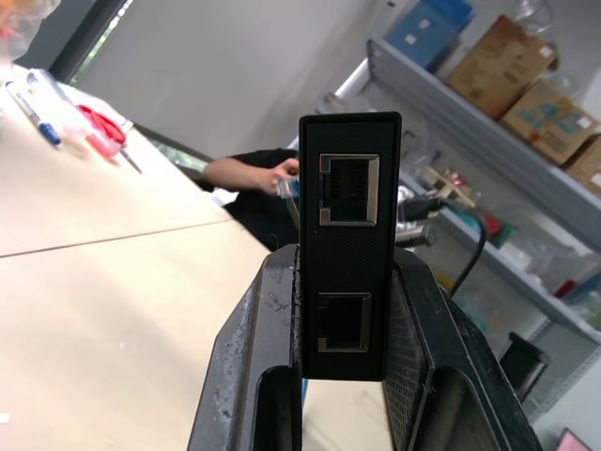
Prompt: please estimate depth for the spot at x=104, y=132
[centimetres]
Response: Roughly 56 centimeters.

Prompt: So how far away from us is the spot at x=329, y=243 in this picture? [centimetres]
Response: Roughly 8 centimeters.

Prompt: Is the spot at x=279, y=355 nearer the camera than the spot at x=155, y=162 is? Write 1 for yes and 0 for no.
Response: 1

Prompt: Let me know whether the spot at x=404, y=357 is farther from the camera than 5 centimeters. Write 1 for yes and 0 for no.
Response: 1

Prompt: does the spot at x=317, y=244 exceed 10 centimeters in distance from the camera
Write 1 for yes and 0 for no.
Response: 0

Prompt: How distant is the spot at x=155, y=162 from the spot at x=317, y=244? [centimetres]
Response: Roughly 64 centimeters.

Prompt: How far back from the lens is the spot at x=326, y=272? [centimetres]
Response: Roughly 8 centimeters.

